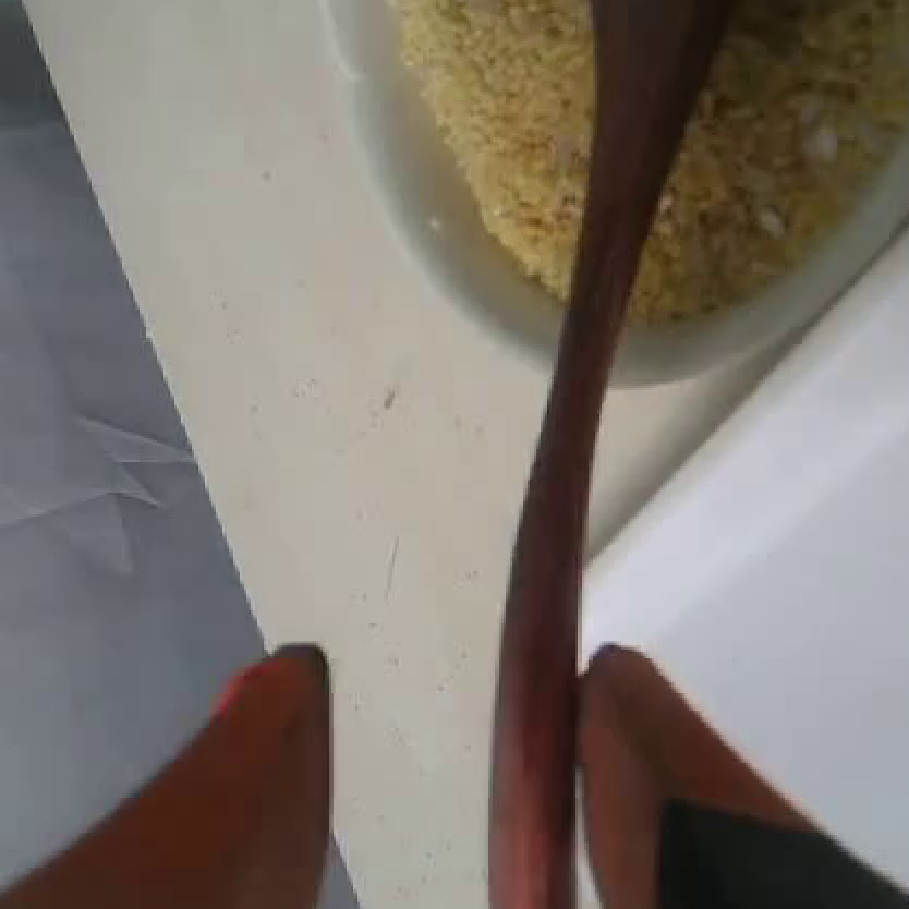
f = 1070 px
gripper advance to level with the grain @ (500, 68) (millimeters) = 72
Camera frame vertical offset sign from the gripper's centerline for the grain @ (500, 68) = up
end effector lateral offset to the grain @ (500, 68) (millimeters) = 6 to the right
